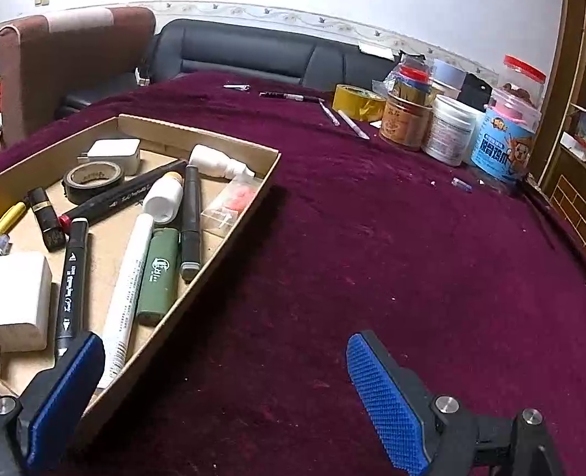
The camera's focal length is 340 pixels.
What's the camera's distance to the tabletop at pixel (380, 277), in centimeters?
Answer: Somewhere near 26.4 cm.
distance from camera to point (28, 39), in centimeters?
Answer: Around 79.4 cm.
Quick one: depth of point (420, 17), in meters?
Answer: The depth is 1.371 m.
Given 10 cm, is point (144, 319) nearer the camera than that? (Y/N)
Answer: N.
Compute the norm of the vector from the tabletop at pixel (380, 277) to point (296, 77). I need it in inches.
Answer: Close to 54.8 in.
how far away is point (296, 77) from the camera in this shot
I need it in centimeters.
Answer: Point (296, 77) sits about 143.2 cm away.
